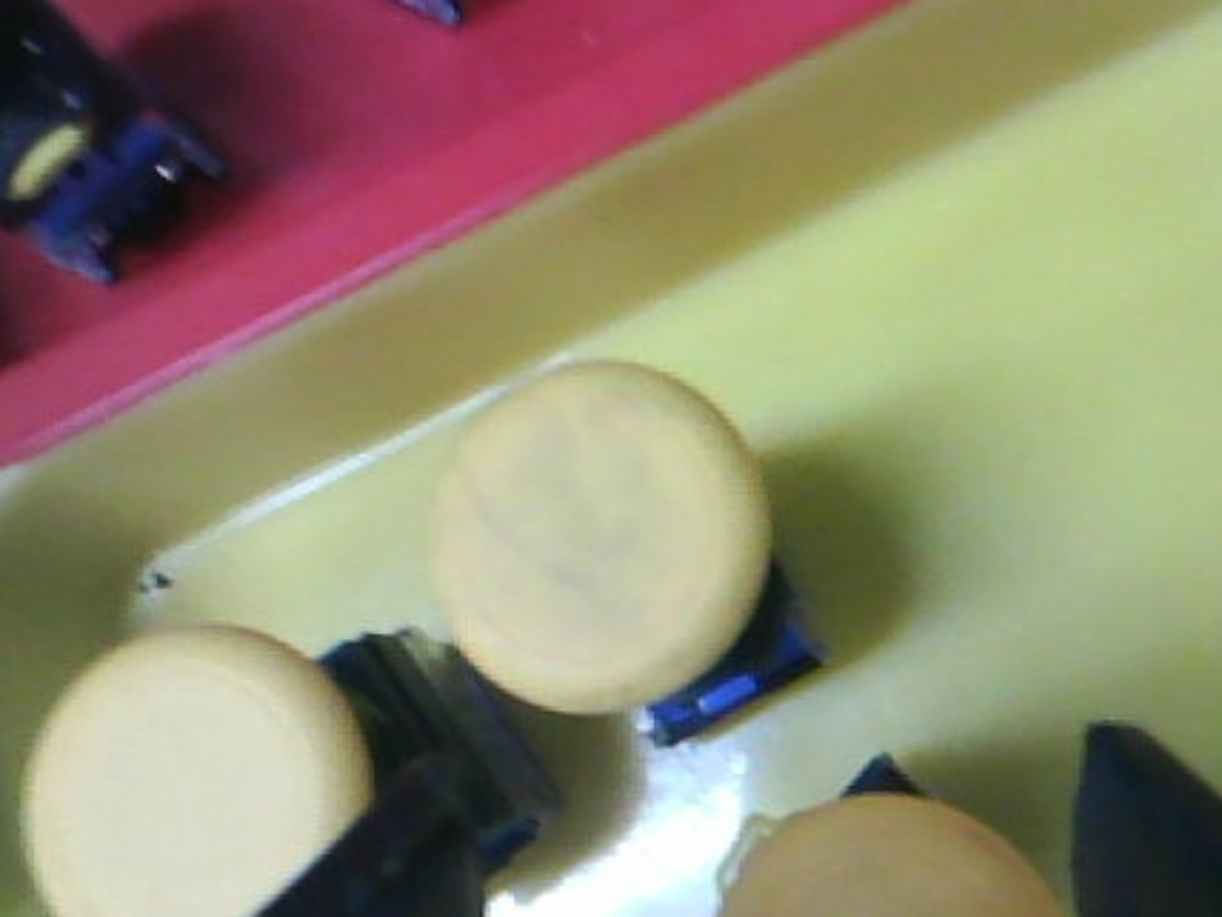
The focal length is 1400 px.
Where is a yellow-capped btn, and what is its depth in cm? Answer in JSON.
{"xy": [204, 764], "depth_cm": 15.3}
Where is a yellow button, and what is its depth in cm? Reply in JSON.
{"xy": [603, 555], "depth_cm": 15.2}
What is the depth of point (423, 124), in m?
0.247
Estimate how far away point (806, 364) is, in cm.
23.2
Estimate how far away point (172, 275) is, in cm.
24.3
